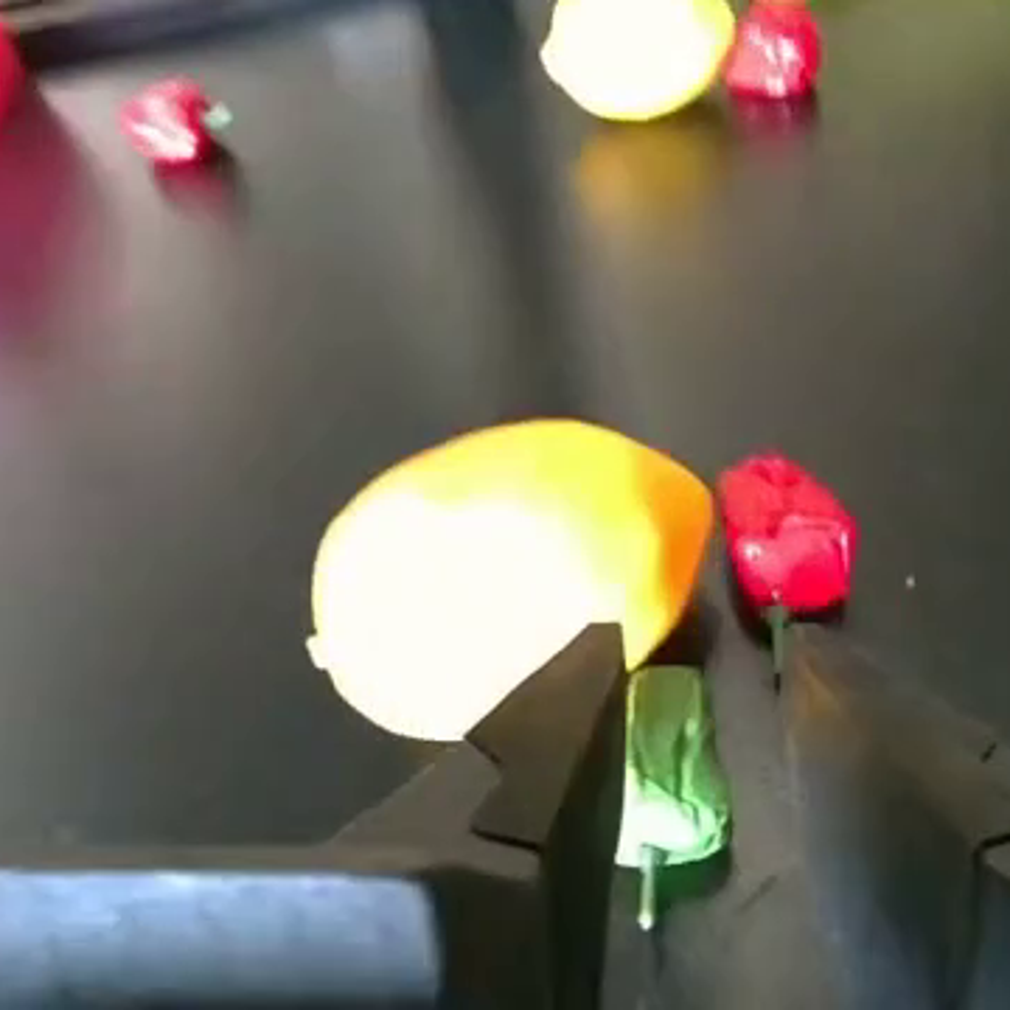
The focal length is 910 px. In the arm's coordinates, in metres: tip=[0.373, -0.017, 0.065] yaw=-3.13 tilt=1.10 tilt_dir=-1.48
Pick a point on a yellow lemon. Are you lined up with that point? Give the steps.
Yellow lemon: at (523, 537)
Where the gripper would land if lowered vertically: (754, 894)
Error right in the picture: about -0.033 m
Error up in the picture: about 0.043 m
Picture right, in the arm's axes = (cos(yaw), sin(yaw)) = (cos(-3.13), sin(-3.13)) = (-1.000, -0.012)
Picture up, in the arm's axes = (-sin(yaw), cos(yaw)) = (0.012, -1.000)
Move = error right * picture right + error up * picture up = -0.033 * (-1.000, -0.012) + 0.043 * (0.012, -1.000) = (0.034, -0.043) m
Target = tip + move = (0.373, -0.017) + (0.034, -0.043) = (0.407, -0.060) m
Length of the move = sqrt(0.034^2 + (-0.043)^2) = 0.055 m
Lined up (within 0.02 m)? 0.055 >= 0.02, so no
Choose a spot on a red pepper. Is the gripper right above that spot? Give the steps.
Red pepper: at (789, 528)
Where the gripper would land if lowered vertically: (754, 894)
Error right in the picture: about 0.014 m
Error up in the picture: about 0.064 m
Picture right, in the arm's axes = (cos(yaw), sin(yaw)) = (cos(-3.13), sin(-3.13)) = (-1.000, -0.012)
Picture up, in the arm's axes = (-sin(yaw), cos(yaw)) = (0.012, -1.000)
Move = error right * picture right + error up * picture up = 0.014 * (-1.000, -0.012) + 0.064 * (0.012, -1.000) = (-0.013, -0.064) m
Target = tip + move = (0.373, -0.017) + (-0.013, -0.064) = (0.360, -0.081) m
Length of the move = sqrt((-0.013)^2 + (-0.064)^2) = 0.065 m
Lined up (within 0.02 m)? 0.065 >= 0.02, so no
